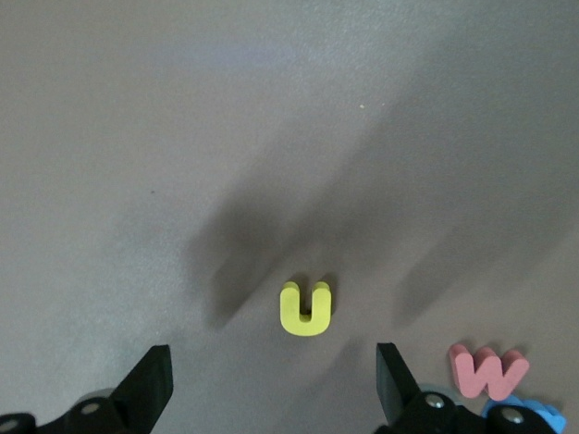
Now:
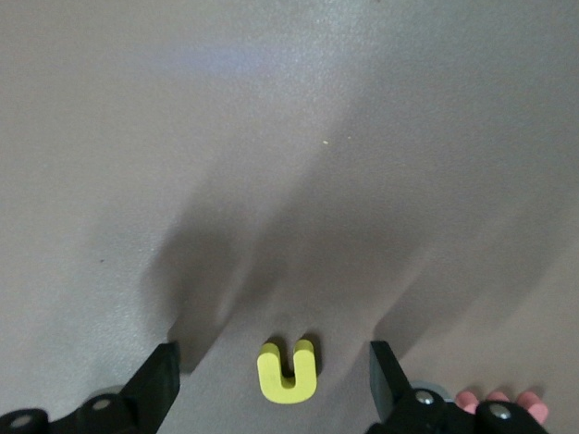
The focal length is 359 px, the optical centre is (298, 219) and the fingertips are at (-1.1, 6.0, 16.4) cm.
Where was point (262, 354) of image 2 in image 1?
[285, 289]
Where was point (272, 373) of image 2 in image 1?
[292, 306]
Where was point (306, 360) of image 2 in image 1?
[323, 297]
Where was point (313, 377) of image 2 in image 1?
[327, 313]
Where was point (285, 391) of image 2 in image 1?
[301, 324]
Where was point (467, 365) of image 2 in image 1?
[463, 320]
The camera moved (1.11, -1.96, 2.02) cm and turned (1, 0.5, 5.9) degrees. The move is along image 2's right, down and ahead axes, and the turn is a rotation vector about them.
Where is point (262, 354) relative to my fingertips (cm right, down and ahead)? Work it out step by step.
Same point in image 1: (285, 289)
Lens distortion: small
With the camera's turn undone = (285, 289) rotated by (-1, -0.5, -5.9) degrees = (289, 297)
Disparity in y = 297 - 354 = -57 px
Pixels from centre = 297 - 219 = 78 px
Depth = (focal length · move down - pixels from centre · move ahead) / disparity = (359 · (-1.96) - 78 · 2.02) / (-57) = (-703.64 - 157.56) / (-57) = -861.2 / (-57) = 15.1 cm
Right of the camera = (x - centre x) · depth / focal length = (262 - 298) · 15.1 / 359 = -1.5 cm
Down from the camera = (y - centre y) · depth / focal length = (354 - 219) · 15.1 / 359 = 5.7 cm
From the fingertips = (right, down, depth) - fingertips = (-1.5, 5.7, 15.1) - (-1.1, 6.0, 16.4) = (-0.4, -0.3, -1.3) cm
Between the fingers? yes
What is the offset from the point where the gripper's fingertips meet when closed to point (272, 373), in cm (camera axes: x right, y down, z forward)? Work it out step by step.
Same point in image 1: (292, 306)
Lens distortion: small
With the camera's turn undone = (292, 306) rotated by (-1, -0.5, -5.9) degrees = (298, 313)
Disparity in y = 313 - 373 = -60 px
Pixels from centre = 313 - 219 = 94 px
Depth = (focal length · move down - pixels from centre · move ahead) / disparity = (359 · (-1.96) - 94 · 2.02) / (-60) = (-703.64 - 189.88) / (-60) = -893.52 / (-60) = 14.9 cm
Right of the camera = (x - centre x) · depth / focal length = (272 - 298) · 14.9 / 359 = -1.1 cm
Down from the camera = (y - centre y) · depth / focal length = (373 - 219) · 14.9 / 359 = 6.4 cm
From the fingertips = (right, down, depth) - fingertips = (-1.1, 6.4, 14.9) - (-1.1, 6.0, 16.4) = (0.0, 0.4, -1.5) cm
Between the fingers? yes
